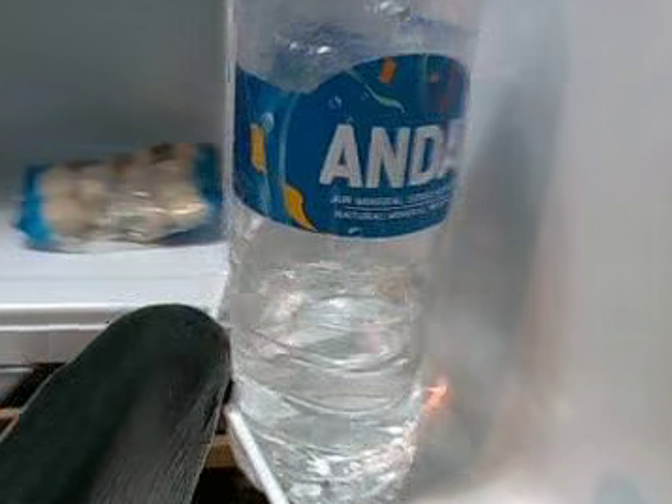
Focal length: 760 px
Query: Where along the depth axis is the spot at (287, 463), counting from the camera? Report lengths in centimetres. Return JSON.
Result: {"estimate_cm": 24}
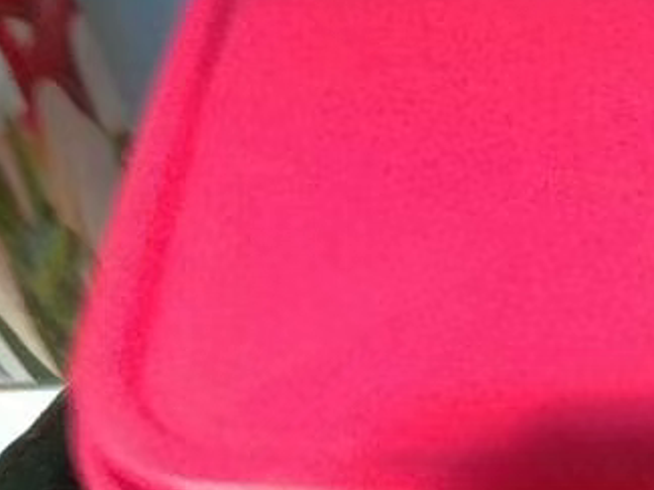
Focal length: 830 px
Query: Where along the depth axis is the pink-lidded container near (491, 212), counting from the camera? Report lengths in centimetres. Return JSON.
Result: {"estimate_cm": 7}
